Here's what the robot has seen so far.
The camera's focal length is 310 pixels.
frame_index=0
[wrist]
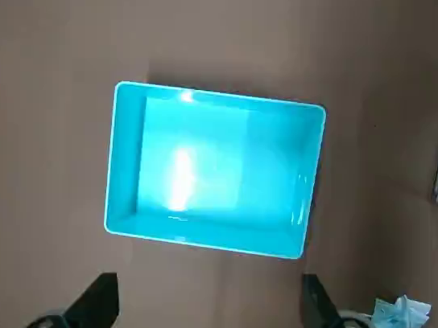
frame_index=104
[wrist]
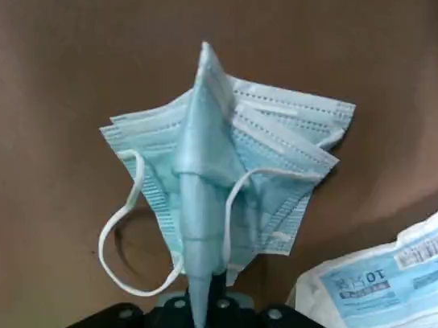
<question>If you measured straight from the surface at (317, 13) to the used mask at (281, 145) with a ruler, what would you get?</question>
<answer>A string stretched from the surface at (317, 13) to the used mask at (281, 145) would measure 0.055 m.</answer>
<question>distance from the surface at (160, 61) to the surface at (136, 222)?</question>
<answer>In the real scene, the surface at (160, 61) and the surface at (136, 222) are separated by 0.082 m, point to point.</answer>
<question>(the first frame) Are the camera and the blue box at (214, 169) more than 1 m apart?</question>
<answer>Nope</answer>
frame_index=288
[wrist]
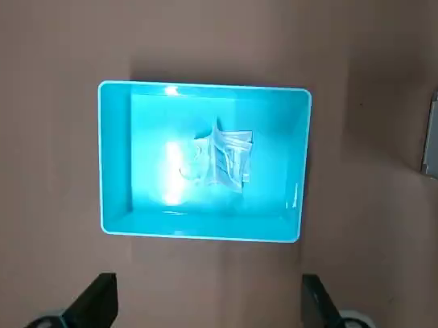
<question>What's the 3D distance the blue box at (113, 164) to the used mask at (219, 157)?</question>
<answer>The vector from the blue box at (113, 164) to the used mask at (219, 157) has a length of 0.180 m.</answer>
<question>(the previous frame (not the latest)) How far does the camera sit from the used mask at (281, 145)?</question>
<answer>The estimated depth of the used mask at (281, 145) from the camera is 0.141 m.</answer>
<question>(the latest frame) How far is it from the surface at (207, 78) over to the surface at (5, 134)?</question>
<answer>The distance from the surface at (207, 78) to the surface at (5, 134) is 0.392 m.</answer>
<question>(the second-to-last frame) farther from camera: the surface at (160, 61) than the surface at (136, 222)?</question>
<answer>Nope</answer>
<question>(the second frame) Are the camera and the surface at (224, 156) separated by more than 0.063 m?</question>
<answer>Yep</answer>
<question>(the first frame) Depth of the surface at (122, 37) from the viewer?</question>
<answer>The estimated depth of the surface at (122, 37) from the camera is 0.574 m.</answer>
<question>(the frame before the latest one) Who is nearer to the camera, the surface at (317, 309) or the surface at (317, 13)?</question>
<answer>Of the two, the surface at (317, 309) and the surface at (317, 13), the one nearest the camera is the surface at (317, 13).</answer>
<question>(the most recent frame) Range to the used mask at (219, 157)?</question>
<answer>Relative to the camera, the used mask at (219, 157) sits at a depth of 0.557 m.</answer>
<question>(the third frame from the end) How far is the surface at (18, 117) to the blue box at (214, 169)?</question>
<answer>The distance from the surface at (18, 117) to the blue box at (214, 169) is 0.384 m.</answer>
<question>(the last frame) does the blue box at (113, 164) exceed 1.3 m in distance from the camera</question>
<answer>Nope</answer>
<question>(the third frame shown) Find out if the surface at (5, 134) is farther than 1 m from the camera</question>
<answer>Nope</answer>
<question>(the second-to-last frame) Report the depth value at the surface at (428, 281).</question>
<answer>Looking through the camera, the surface at (428, 281) is about 0.156 m away.</answer>
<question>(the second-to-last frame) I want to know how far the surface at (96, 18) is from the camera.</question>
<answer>The photo places the surface at (96, 18) at a depth of 0.122 m.</answer>
